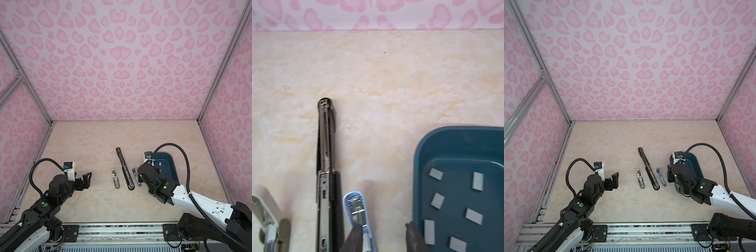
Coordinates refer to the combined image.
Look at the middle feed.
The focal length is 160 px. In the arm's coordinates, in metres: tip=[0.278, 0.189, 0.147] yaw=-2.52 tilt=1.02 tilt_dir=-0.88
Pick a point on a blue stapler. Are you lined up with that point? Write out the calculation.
Blue stapler: pixel (356, 209)
Where the gripper would land if it went straight down: (394, 238)
Error right in the picture: about -0.045 m
Error up in the picture: about 0.030 m
Picture right, in the arm's axes = (cos(yaw), sin(yaw)) = (cos(-2.52), sin(-2.52)) = (-0.813, -0.582)
Picture up, in the arm's axes = (-sin(yaw), cos(yaw)) = (0.582, -0.813)
Move = error right * picture right + error up * picture up = -0.045 * (-0.813, -0.582) + 0.030 * (0.582, -0.813) = (0.054, 0.002) m
Target = tip + move = (0.278, 0.189) + (0.054, 0.002) = (0.332, 0.191) m
Length of the move = sqrt(0.054^2 + 0.002^2) = 0.054 m
Lined up (within 0.02 m)? 0.054 >= 0.02, so no
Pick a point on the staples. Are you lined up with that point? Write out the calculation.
Staples: pixel (473, 216)
Where the gripper would land if it went straight down: (394, 238)
Error right in the picture: about 0.105 m
Error up in the picture: about 0.023 m
Picture right, in the arm's axes = (cos(yaw), sin(yaw)) = (cos(-2.52), sin(-2.52)) = (-0.813, -0.582)
Picture up, in the arm's axes = (-sin(yaw), cos(yaw)) = (0.582, -0.813)
Move = error right * picture right + error up * picture up = 0.105 * (-0.813, -0.582) + 0.023 * (0.582, -0.813) = (-0.072, -0.080) m
Target = tip + move = (0.278, 0.189) + (-0.072, -0.080) = (0.206, 0.109) m
Length of the move = sqrt((-0.072)^2 + (-0.080)^2) = 0.108 m
Lined up (within 0.02 m)? 0.108 >= 0.02, so no
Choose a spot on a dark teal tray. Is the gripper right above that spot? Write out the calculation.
Dark teal tray: pixel (417, 169)
Where the gripper would land if it went straight down: (394, 238)
Error right in the picture: about 0.033 m
Error up in the picture: about 0.063 m
Picture right, in the arm's axes = (cos(yaw), sin(yaw)) = (cos(-2.52), sin(-2.52)) = (-0.813, -0.582)
Picture up, in the arm's axes = (-sin(yaw), cos(yaw)) = (0.582, -0.813)
Move = error right * picture right + error up * picture up = 0.033 * (-0.813, -0.582) + 0.063 * (0.582, -0.813) = (0.010, -0.070) m
Target = tip + move = (0.278, 0.189) + (0.010, -0.070) = (0.288, 0.119) m
Length of the move = sqrt(0.010^2 + (-0.070)^2) = 0.071 m
Lined up (within 0.02 m)? 0.071 >= 0.02, so no
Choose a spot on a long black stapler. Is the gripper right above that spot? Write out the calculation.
Long black stapler: pixel (325, 169)
Where the gripper would land if it went straight down: (394, 238)
Error right in the picture: about -0.098 m
Error up in the picture: about 0.083 m
Picture right, in the arm's axes = (cos(yaw), sin(yaw)) = (cos(-2.52), sin(-2.52)) = (-0.813, -0.582)
Picture up, in the arm's axes = (-sin(yaw), cos(yaw)) = (0.582, -0.813)
Move = error right * picture right + error up * picture up = -0.098 * (-0.813, -0.582) + 0.083 * (0.582, -0.813) = (0.128, -0.010) m
Target = tip + move = (0.278, 0.189) + (0.128, -0.010) = (0.406, 0.179) m
Length of the move = sqrt(0.128^2 + (-0.010)^2) = 0.128 m
Lined up (within 0.02 m)? 0.128 >= 0.02, so no
